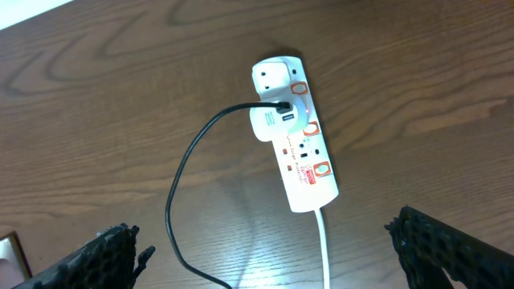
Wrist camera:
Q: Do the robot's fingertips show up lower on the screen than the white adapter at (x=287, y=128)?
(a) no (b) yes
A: (b) yes
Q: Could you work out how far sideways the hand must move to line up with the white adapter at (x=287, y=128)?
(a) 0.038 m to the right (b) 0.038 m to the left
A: (a) 0.038 m to the right
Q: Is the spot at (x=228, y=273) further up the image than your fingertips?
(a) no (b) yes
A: (a) no
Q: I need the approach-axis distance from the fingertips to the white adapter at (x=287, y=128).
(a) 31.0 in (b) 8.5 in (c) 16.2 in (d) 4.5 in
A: (b) 8.5 in
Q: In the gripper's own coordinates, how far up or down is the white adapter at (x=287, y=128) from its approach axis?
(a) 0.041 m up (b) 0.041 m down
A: (b) 0.041 m down
